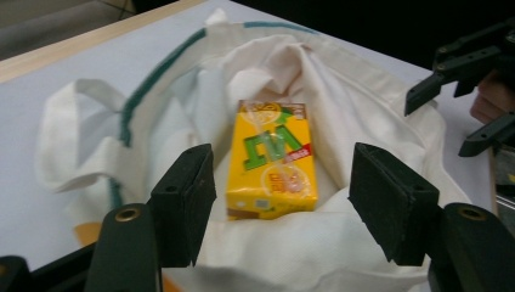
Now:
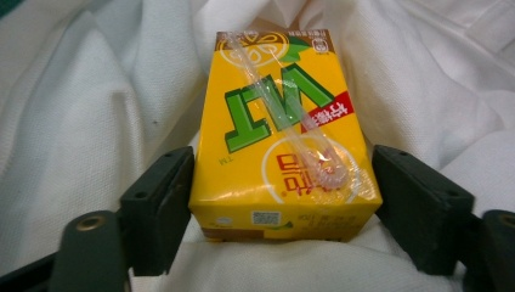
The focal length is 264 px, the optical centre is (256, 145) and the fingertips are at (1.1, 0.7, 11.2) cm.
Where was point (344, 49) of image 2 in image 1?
[312, 115]
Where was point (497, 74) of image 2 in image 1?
[408, 131]
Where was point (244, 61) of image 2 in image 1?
[254, 120]
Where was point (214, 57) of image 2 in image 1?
[237, 116]
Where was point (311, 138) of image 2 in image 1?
[287, 166]
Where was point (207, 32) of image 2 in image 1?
[232, 97]
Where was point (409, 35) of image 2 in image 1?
[347, 112]
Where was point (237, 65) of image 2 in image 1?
[250, 122]
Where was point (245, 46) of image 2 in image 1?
[256, 111]
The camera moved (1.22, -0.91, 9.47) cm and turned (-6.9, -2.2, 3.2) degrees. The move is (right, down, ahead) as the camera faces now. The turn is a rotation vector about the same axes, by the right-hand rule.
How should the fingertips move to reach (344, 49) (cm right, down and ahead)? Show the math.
In image 1: (312, 115)
Lens distortion: small
Corrected for the turn = (312, 115) rotated by (6.9, 2.2, -3.2) degrees = (321, 78)
Disparity in y = 78 - 49 = 29 px
Pixels from centre = 78 - 145 = -67 px
Depth = (focal length * move down - pixels from centre * move ahead) / disparity = (264 * (-0.91) - (-67) * 9.47) / 29 = (-240.24 - (-634.49)) / 29 = 394.25 / 29 = 13.6 cm
Right of the camera = (x - centre x) * depth / focal length = (344 - 256) * 13.6 / 264 = 4.5 cm
Down from the camera = (y - centre y) * depth / focal length = (49 - 145) * 13.6 / 264 = -4.9 cm
From the fingertips = (right, down, depth) - fingertips = (4.5, -4.9, 13.6) - (1.1, 0.7, 11.2) = (3.4, -5.6, 2.4) cm
Between the fingers? no
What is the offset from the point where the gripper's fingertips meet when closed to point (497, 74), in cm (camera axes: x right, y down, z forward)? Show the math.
In image 1: (408, 131)
Lens distortion: small
Corrected for the turn = (408, 131) rotated by (6.9, 2.2, -3.2) degrees = (422, 89)
Disparity in x = 422 - 497 = -75 px
Pixels from centre = 422 - 256 = 166 px
Depth = (focal length * move right - pixels from centre * move ahead) / disparity = (264 * 1.22 - 166 * 9.47) / (-75) = (322.08 - 1572.02) / (-75) = -1249.94 / (-75) = 16.7 cm
Right of the camera ≈ 15.4 cm
Down from the camera ≈ -4.5 cm
From the fingertips = (right, down, depth) - fingertips = (15.4, -4.5, 16.7) - (1.1, 0.7, 11.2) = (14.3, -5.2, 5.5) cm
Between the fingers? no
